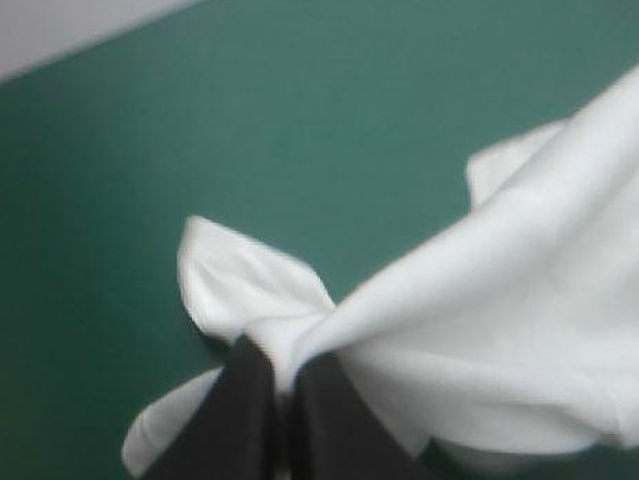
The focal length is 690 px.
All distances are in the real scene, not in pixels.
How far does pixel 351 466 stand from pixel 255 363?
0.095 ft

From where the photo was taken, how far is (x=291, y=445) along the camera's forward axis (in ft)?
0.356

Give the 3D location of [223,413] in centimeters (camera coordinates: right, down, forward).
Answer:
(-1.2, 2.2, 9.0)

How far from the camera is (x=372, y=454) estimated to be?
0.268ft

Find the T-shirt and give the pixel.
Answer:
(538,306)

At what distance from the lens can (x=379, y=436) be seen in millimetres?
86

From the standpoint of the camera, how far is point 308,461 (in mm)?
88

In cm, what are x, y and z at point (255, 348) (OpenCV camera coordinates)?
(-1.0, 1.7, 10.9)

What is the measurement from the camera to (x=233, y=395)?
94 millimetres

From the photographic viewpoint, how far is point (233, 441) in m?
0.083

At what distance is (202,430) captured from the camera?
8.6cm

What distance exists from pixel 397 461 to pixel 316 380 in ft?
0.068

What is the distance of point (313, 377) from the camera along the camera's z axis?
9.9cm
